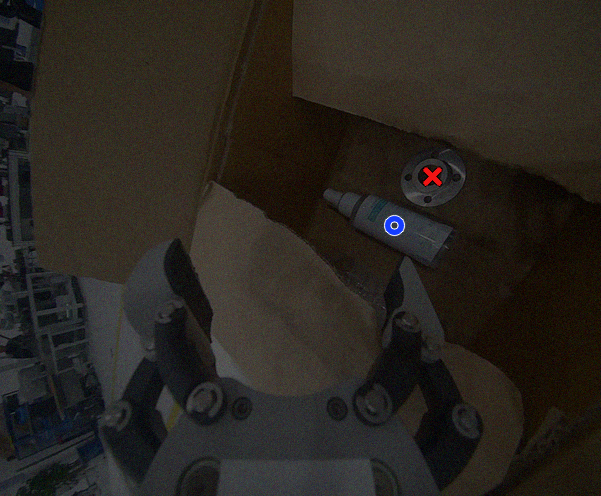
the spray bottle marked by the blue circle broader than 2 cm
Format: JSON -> {"result": true}
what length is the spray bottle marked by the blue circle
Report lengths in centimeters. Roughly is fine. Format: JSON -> {"result_cm": 14}
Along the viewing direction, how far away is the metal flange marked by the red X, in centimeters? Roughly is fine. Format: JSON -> {"result_cm": 20}
